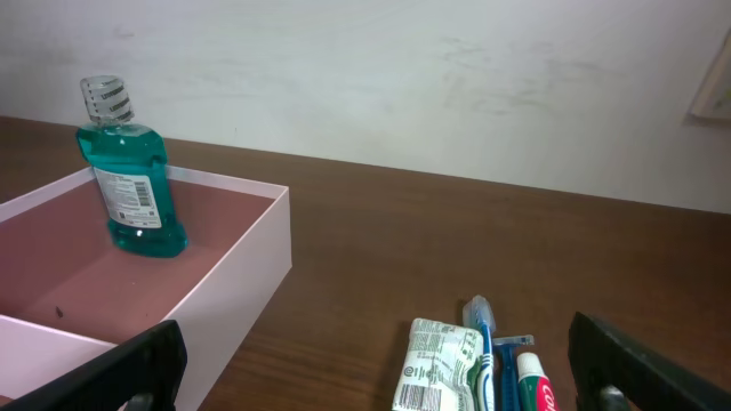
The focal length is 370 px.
1. If the photo is rotated 90 degrees clockwise, which ends up farther left: the toothpaste tube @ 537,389 or the teal bottle @ 120,144?
the toothpaste tube
2. After a vertical flip of this frame, where would the toothpaste tube appear: right or left?
right
3. Going to the toothpaste tube and then back again, does the gripper move rightward first, in the camera's view?
yes
4. Would a rightward sideways sweep of the gripper, in the camera's view, be the direction that could clip the teal bottle @ 120,144?
no
